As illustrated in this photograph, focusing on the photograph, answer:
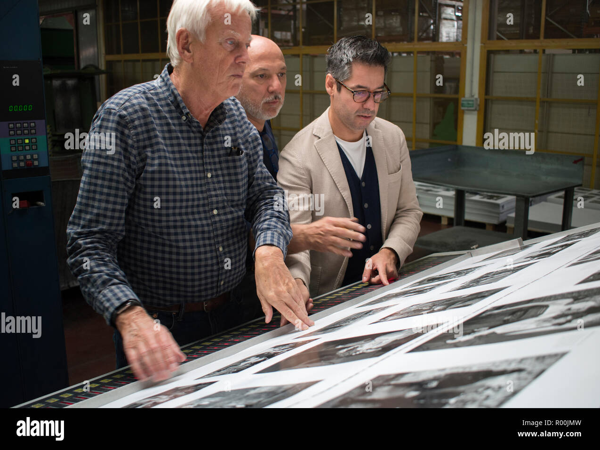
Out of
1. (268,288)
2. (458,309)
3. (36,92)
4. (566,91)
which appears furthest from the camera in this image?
(566,91)

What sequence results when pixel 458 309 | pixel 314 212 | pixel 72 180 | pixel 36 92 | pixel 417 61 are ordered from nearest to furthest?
pixel 458 309, pixel 314 212, pixel 36 92, pixel 72 180, pixel 417 61

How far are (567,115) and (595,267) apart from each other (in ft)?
18.6

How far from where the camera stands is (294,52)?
347 inches

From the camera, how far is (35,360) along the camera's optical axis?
263cm

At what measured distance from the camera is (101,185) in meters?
1.29

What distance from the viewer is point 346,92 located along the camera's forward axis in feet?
6.46

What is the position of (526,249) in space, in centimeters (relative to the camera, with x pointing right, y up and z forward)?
(75, -8, 178)

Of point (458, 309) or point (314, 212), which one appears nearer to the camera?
point (458, 309)

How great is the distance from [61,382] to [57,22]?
36.9 ft

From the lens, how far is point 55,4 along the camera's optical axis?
41.1ft

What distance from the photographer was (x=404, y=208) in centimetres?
216

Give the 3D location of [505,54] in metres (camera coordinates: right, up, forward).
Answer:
(2.46, 2.04, 6.46)

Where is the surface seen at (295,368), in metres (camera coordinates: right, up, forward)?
(-0.01, -0.26, 0.98)

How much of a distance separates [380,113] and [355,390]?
24.9 feet

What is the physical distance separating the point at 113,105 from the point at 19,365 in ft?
5.87

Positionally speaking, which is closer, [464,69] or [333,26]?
[464,69]

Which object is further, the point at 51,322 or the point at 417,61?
the point at 417,61

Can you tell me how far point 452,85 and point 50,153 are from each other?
18.4ft

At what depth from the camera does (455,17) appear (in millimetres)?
6762

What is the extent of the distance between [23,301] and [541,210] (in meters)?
4.97

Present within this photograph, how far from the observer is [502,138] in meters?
6.64

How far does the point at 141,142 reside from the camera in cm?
138
